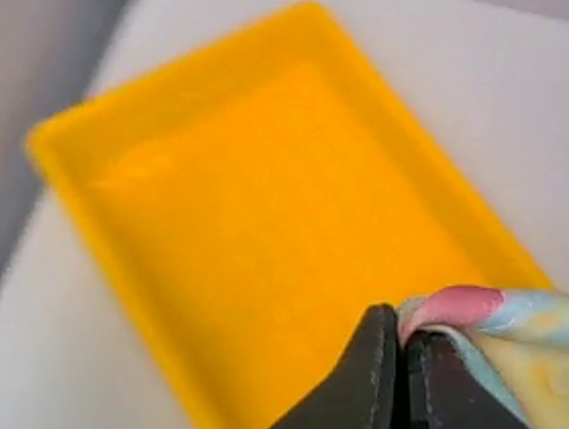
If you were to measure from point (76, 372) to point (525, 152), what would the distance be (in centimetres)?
38.2

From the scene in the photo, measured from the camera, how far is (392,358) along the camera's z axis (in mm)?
112

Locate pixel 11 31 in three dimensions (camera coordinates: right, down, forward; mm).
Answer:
(-204, -139, 646)

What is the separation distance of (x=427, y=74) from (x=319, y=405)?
61.4cm

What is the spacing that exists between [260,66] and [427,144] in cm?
16.8

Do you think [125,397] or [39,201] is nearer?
[125,397]

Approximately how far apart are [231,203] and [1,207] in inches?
7.31

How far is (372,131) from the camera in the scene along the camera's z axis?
64.8cm

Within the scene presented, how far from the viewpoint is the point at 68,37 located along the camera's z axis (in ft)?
2.402

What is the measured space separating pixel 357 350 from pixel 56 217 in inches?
21.84

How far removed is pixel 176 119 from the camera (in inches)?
26.32

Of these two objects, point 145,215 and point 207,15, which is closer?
point 145,215

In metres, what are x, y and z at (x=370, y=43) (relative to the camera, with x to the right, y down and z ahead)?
(0.076, -0.150, 0.698)

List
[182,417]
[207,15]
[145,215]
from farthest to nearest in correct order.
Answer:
[207,15] → [145,215] → [182,417]

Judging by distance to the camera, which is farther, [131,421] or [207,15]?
[207,15]

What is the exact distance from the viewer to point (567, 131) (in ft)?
2.119

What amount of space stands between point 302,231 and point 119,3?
0.318 meters

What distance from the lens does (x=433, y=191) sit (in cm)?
60.0

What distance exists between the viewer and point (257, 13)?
722 millimetres

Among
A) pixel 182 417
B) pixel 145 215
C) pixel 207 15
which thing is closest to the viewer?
pixel 182 417

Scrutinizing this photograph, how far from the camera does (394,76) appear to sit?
681 mm

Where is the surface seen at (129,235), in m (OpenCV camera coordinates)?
(-0.113, 0.016, 0.622)

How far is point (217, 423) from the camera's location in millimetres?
501
